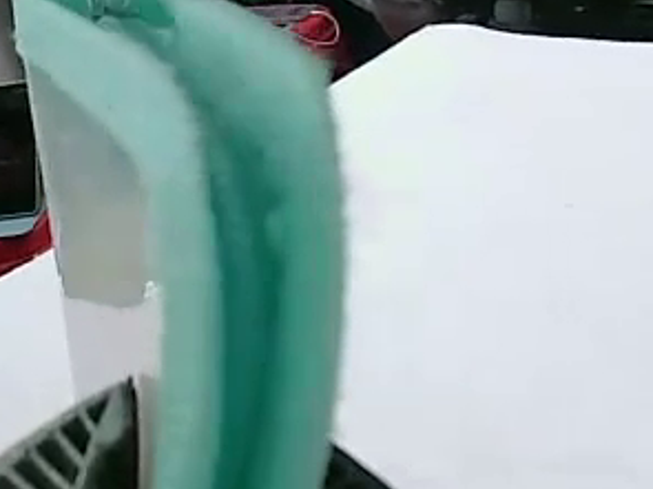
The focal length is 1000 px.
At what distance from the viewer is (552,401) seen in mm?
350

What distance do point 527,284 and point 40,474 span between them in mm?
324

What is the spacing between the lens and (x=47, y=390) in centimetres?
39.9

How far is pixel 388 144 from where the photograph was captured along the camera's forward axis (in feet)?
1.75

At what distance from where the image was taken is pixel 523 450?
0.33 m

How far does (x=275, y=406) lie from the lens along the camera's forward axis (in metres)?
0.10

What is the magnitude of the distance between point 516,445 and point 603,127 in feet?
0.74

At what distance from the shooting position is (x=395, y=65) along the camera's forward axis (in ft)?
2.03

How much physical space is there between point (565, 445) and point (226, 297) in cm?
25.3

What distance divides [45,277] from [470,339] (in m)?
0.21

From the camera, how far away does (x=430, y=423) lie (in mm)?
350

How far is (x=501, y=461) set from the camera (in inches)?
13.04

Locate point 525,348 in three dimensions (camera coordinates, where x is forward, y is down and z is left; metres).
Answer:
(0.376, 0.038, -0.072)

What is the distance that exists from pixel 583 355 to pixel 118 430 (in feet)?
0.91

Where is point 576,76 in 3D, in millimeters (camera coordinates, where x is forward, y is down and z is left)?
(565, -92, -136)

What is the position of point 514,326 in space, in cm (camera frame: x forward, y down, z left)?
(38.8, 3.1, -7.0)

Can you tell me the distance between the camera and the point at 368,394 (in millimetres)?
368
